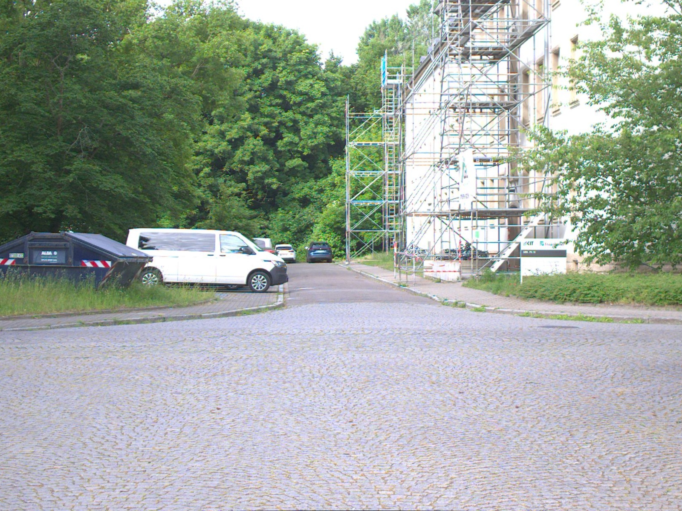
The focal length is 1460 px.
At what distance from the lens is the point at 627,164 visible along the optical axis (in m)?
33.0

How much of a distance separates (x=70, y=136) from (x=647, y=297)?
3498 cm

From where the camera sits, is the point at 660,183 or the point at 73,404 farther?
the point at 660,183

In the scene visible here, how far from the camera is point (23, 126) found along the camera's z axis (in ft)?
198

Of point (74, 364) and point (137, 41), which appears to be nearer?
point (74, 364)

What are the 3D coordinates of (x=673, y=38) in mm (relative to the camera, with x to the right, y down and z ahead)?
(9022, -5864, 39601)

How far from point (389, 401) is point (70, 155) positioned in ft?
163

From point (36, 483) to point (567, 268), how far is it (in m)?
31.7

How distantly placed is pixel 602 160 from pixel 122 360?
1926 centimetres

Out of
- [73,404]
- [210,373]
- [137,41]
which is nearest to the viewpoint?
[73,404]

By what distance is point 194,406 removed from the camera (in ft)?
42.9

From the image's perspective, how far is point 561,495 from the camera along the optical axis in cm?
867

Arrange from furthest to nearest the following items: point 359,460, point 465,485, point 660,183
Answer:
point 660,183, point 359,460, point 465,485

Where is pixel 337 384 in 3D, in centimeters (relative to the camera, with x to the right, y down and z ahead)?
(-3, 132, 1504)

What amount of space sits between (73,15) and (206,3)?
14781 millimetres

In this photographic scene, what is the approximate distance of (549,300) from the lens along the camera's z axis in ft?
114

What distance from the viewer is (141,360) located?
1784cm

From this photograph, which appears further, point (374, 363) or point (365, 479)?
point (374, 363)

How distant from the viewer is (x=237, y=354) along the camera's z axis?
18.9 meters

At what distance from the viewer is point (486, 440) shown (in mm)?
10976

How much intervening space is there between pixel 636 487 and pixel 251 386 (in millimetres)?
6327

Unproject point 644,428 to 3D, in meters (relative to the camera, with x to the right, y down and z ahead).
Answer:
(2.44, 1.38, 11.78)

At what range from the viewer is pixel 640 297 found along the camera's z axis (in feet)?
105
